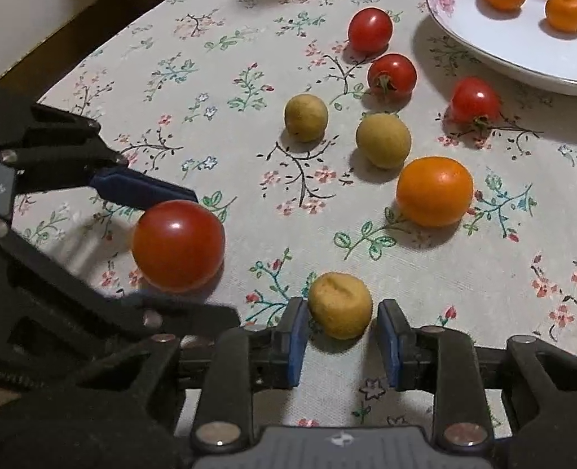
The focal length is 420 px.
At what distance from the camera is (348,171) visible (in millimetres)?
213

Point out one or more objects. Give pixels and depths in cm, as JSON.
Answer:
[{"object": "small tan fruit", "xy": [340, 305], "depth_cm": 13.8}]

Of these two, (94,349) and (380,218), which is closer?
(94,349)

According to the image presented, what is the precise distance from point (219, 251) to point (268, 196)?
4.9 centimetres

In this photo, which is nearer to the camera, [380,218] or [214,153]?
[380,218]

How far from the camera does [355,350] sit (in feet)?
0.537

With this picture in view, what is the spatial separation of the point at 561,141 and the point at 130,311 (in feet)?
0.718

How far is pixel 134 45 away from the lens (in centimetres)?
34.5

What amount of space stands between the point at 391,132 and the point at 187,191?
10.3cm

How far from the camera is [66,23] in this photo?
88.6cm

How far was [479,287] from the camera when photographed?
16.2cm

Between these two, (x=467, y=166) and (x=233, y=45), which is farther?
(x=233, y=45)

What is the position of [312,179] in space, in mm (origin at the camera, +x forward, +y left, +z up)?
(216, -12, 28)

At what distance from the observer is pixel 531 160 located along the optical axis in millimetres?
186

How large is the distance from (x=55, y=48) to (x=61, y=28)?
0.054m

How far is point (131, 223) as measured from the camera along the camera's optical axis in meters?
0.231

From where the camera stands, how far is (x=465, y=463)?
0.049m

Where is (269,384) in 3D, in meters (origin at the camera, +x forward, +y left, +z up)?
(0.102, 0.005, -0.038)
